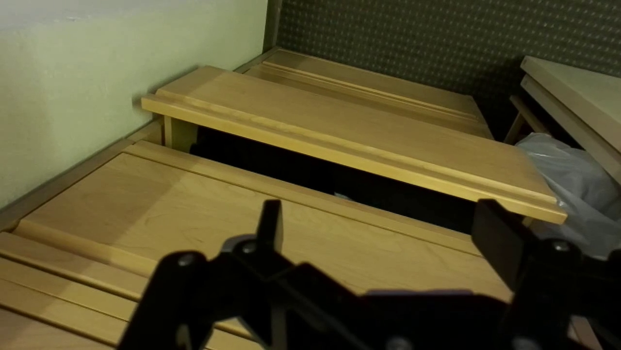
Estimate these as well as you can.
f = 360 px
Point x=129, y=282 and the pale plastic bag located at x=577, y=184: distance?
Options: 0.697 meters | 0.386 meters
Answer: 0.697 meters
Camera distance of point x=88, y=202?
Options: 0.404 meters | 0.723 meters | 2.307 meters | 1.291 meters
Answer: 0.404 meters
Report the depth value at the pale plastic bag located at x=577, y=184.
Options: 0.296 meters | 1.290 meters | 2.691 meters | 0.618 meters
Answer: 0.618 meters
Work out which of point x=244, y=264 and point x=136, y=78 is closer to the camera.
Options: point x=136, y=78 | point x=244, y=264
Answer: point x=244, y=264
